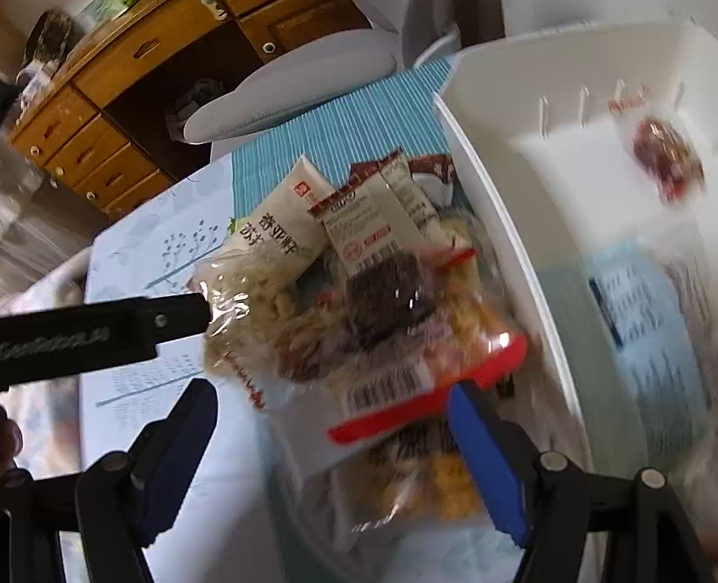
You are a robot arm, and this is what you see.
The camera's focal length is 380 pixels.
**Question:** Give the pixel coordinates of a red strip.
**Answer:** column 394, row 402

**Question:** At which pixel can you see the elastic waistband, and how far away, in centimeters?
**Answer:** I can't find the elastic waistband in this picture.

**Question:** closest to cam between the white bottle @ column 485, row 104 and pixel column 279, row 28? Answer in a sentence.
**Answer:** There isn't a white bottle in this view.

